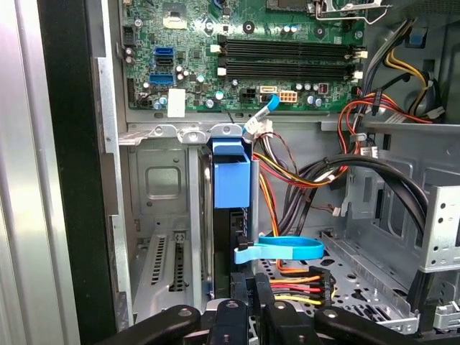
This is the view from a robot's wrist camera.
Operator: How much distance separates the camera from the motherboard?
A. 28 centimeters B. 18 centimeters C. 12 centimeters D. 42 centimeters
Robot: A
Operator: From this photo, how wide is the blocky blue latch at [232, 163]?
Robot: 2 centimeters
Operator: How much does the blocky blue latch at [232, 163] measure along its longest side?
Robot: 4 centimeters
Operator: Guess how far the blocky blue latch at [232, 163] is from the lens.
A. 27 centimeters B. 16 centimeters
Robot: B
